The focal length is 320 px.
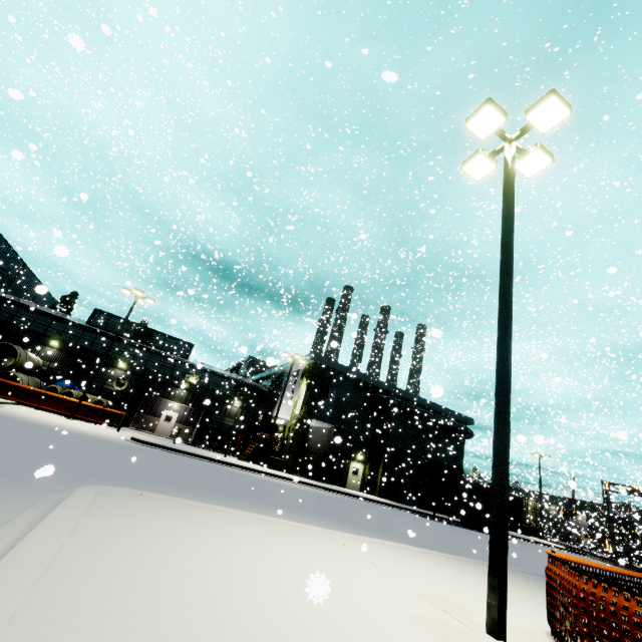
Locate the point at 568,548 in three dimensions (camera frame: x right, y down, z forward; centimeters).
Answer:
(2686, 2468, 3488)

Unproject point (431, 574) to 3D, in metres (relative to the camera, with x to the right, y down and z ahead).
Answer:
(2.28, 5.22, 6.61)

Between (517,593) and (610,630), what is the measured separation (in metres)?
4.46

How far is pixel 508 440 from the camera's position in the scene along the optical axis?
5.12 m

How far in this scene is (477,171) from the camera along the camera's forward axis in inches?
348

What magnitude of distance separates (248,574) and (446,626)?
8.60 feet

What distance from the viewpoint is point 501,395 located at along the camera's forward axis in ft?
17.7

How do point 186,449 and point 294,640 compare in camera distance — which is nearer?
point 294,640

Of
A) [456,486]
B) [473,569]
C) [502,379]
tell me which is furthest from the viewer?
[456,486]

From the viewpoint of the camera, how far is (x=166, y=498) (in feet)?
21.5

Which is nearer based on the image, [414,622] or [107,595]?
[107,595]

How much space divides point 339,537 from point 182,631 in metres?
6.07

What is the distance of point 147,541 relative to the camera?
161 inches

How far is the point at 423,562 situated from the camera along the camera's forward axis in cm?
756

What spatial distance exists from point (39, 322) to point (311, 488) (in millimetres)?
29094

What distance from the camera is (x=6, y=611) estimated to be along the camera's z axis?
2.16 meters

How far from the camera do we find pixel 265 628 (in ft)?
9.45

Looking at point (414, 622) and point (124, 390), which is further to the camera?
point (124, 390)

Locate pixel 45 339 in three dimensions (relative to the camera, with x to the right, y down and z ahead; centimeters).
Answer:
(-2556, 172, 2980)

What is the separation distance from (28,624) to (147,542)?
2.10 metres

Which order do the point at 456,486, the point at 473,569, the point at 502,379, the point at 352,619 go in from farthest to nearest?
the point at 456,486 > the point at 473,569 > the point at 502,379 > the point at 352,619

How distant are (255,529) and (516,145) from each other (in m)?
10.6

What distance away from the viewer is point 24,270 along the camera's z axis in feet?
133
